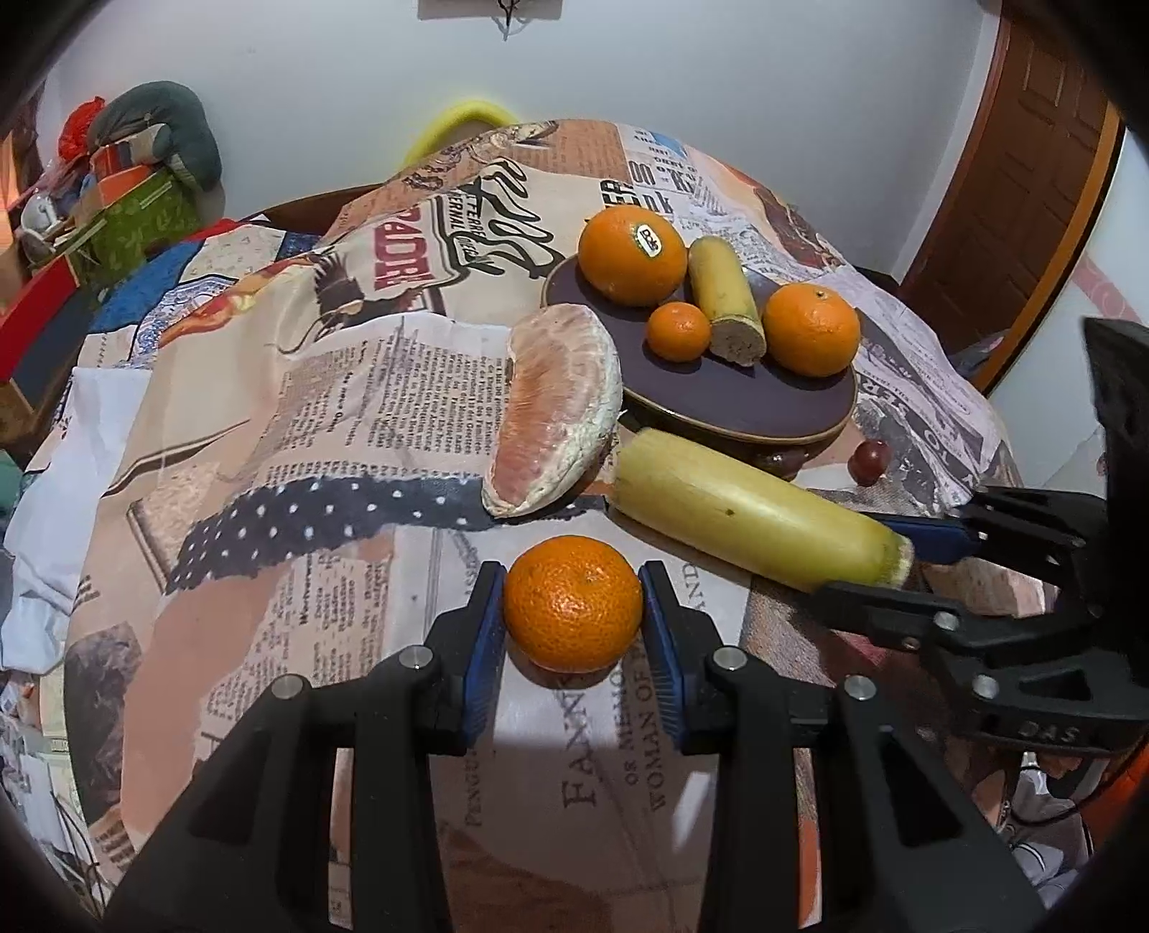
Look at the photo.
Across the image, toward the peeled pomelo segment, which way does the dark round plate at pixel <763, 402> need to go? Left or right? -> left
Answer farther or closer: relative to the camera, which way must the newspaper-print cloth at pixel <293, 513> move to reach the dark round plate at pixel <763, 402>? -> farther
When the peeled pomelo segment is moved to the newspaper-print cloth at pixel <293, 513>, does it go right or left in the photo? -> left
